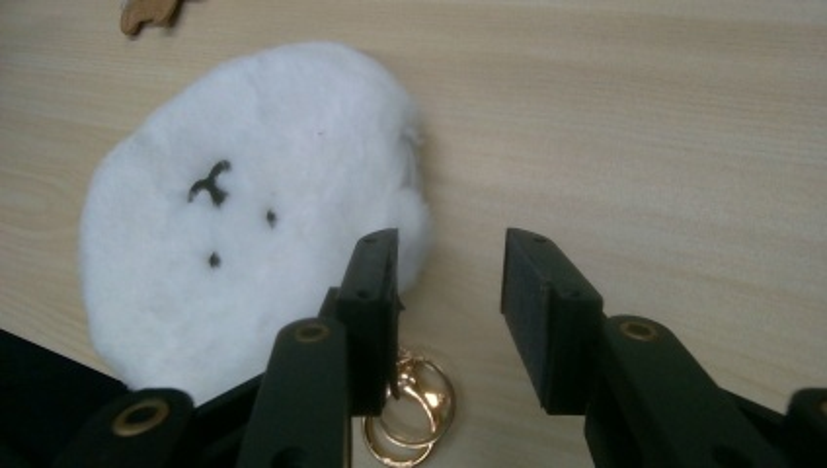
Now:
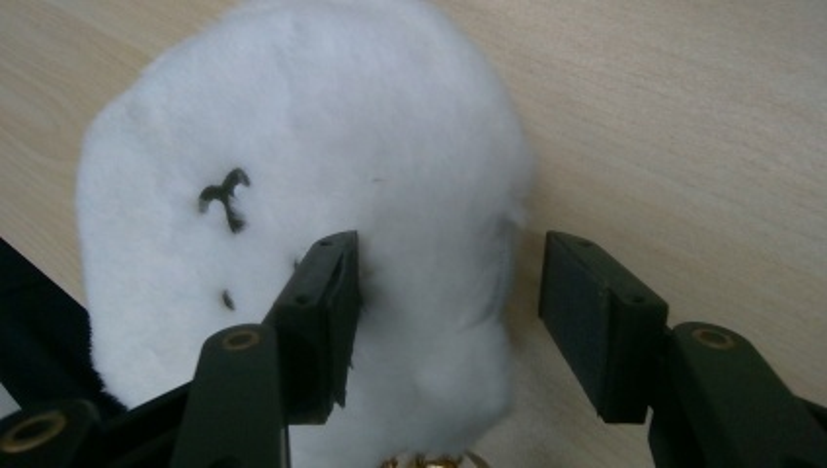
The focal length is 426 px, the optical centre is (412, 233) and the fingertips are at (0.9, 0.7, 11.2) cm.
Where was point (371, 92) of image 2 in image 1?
[310, 83]
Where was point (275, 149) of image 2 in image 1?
[249, 134]
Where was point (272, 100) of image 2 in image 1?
[245, 104]
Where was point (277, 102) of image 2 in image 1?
[249, 104]
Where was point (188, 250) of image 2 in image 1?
[180, 229]
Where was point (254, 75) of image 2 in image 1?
[231, 92]
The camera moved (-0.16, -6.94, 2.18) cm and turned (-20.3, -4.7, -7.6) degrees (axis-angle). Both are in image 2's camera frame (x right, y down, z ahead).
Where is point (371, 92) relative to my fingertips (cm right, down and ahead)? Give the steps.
In image 1: (310, 83)
Lens distortion: small
Without the rotation = (310, 83) rotated by (20.3, 4.7, 7.6) degrees = (364, -129)
Parallax in y = -129 − 92 = -221 px
Pixels from centre = -129 − 233 = -362 px
Depth = (focal length × move down − pixels from centre × move ahead) / parallax = (426 × (-6.94) − (-362) × 2.18) / (-221) = (-2956.44 − (-789.16)) / (-221) = -2167.28 / (-221) = 9.8 cm
Right of the camera = (x − centre x) × depth / focal length = (371 − 412) × 9.8 / 426 = -0.9 cm
Down from the camera = (y − centre y) × depth / focal length = (92 − 233) × 9.8 / 426 = -3.2 cm
Offset = (right, down, depth) − fingertips = (-0.9, -3.2, 9.8) − (0.9, 0.7, 11.2) = (-1.8, -3.9, -1.4) cm
Would the fingertips close on that exact spot? no
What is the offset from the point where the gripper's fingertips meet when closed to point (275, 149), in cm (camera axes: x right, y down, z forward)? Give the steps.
In image 1: (249, 134)
Lens distortion: small
Without the rotation = (249, 134) rotated by (20.3, 4.7, 7.6) degrees = (291, -65)
Parallax in y = -65 − 149 = -214 px
Pixels from centre = -65 − 233 = -298 px
Depth = (focal length × move down − pixels from centre × move ahead) / parallax = (426 × (-6.94) − (-298) × 2.18) / (-214) = (-2956.44 − (-649.64)) / (-214) = -2306.8 / (-214) = 10.8 cm
Right of the camera = (x − centre x) × depth / focal length = (275 − 412) × 10.8 / 426 = -3.5 cm
Down from the camera = (y − centre y) × depth / focal length = (149 − 233) × 10.8 / 426 = -2.1 cm
Offset = (right, down, depth) − fingertips = (-3.5, -2.1, 10.8) − (0.9, 0.7, 11.2) = (-4.4, -2.8, -0.4) cm
Would the fingertips close on that exact spot? no
